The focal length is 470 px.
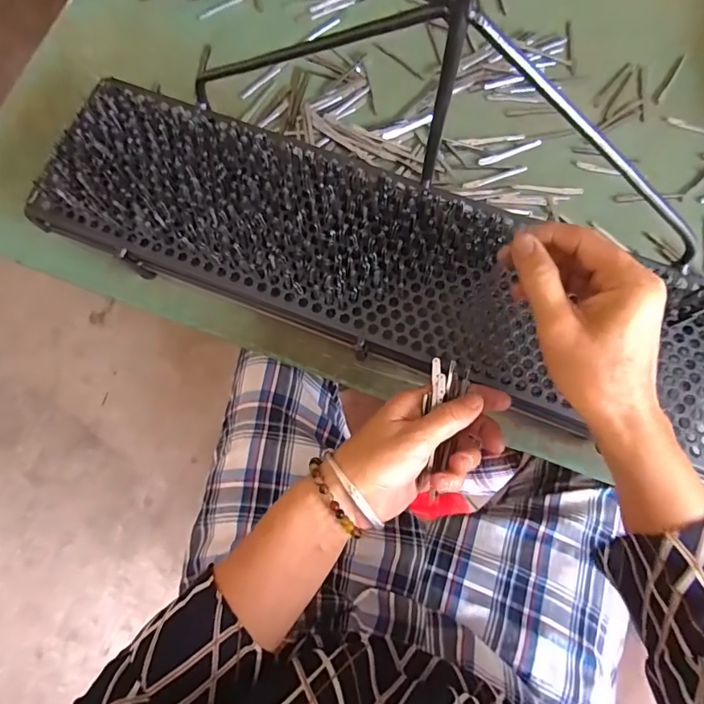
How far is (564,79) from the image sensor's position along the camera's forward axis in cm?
47.9

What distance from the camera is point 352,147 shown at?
461 mm

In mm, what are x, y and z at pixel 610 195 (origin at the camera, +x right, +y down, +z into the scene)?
(251, -153, 441)

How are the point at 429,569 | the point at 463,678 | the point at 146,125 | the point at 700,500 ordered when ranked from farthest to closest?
the point at 429,569 > the point at 146,125 > the point at 463,678 > the point at 700,500

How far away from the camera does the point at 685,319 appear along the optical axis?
13.74 inches

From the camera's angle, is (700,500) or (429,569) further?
(429,569)

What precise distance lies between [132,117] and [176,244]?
11.9cm

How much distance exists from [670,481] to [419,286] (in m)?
0.20

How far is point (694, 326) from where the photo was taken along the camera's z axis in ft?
1.15

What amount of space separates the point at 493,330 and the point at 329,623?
0.915 feet

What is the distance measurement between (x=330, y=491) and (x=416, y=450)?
59 millimetres

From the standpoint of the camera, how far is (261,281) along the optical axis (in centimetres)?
36.9

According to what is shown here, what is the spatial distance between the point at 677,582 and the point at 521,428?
0.553 ft

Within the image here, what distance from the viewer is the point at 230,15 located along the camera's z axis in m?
0.51

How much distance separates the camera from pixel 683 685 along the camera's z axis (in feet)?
0.84

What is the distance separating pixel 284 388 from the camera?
0.49 meters

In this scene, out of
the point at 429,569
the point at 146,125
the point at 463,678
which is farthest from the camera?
the point at 429,569

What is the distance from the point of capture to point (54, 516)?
1.03 meters

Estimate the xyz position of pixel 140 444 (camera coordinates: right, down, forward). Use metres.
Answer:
(-0.455, 0.197, 1.028)

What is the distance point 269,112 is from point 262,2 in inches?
5.92

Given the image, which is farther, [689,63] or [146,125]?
[689,63]

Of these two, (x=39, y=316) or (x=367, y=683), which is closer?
(x=367, y=683)

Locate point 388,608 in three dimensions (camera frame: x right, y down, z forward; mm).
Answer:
(32, 221, 413)
